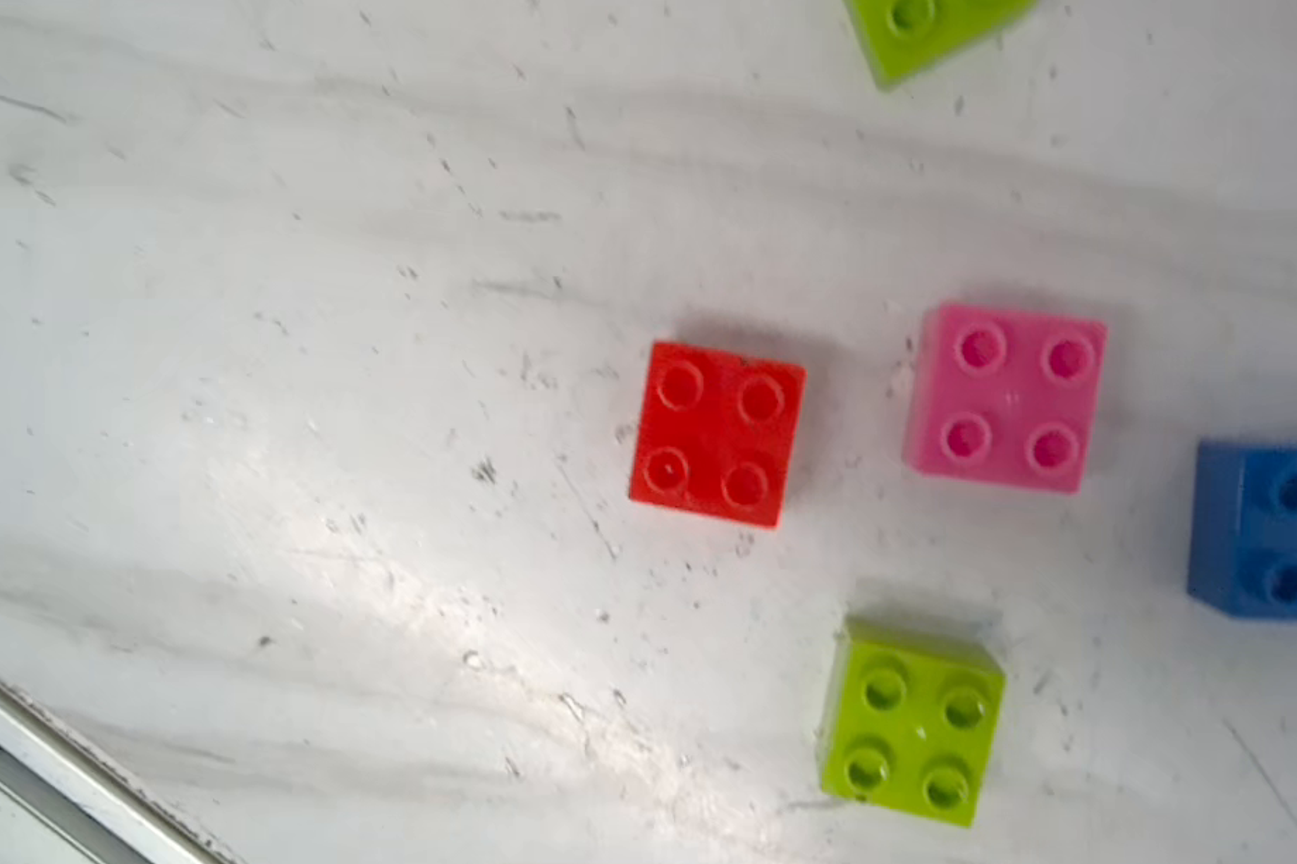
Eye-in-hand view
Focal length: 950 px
the red plastic brick at (718, 422) est. width: 0.03 meters.
the pink brick at (1008, 368) width: 0.03 meters.
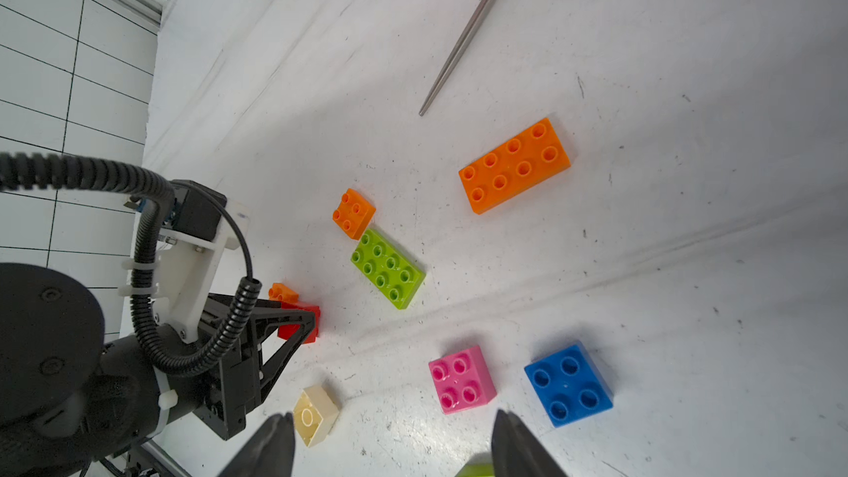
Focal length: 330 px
the pink square plastic brick at (460, 371) est. width: 0.04 meters.
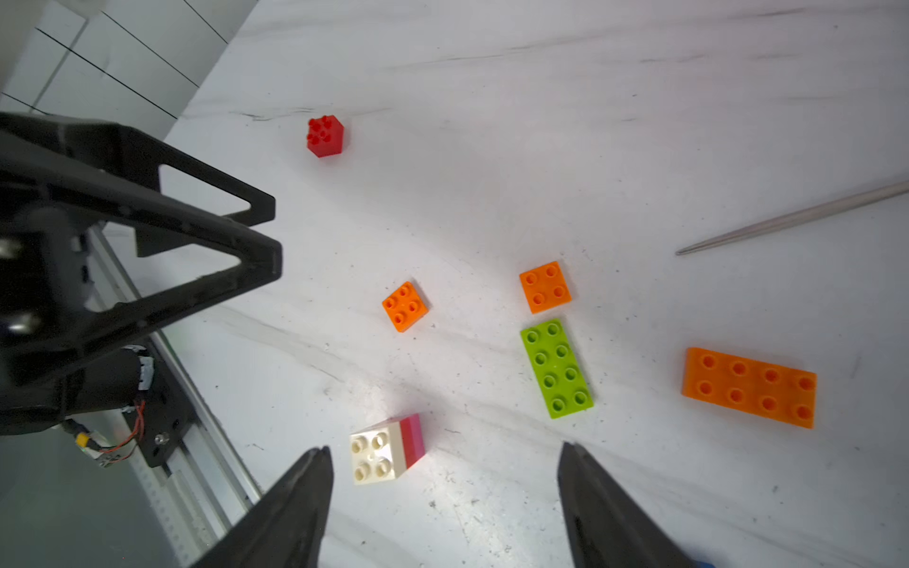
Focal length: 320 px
the long green brick at (560, 377) est. width: 0.03 meters.
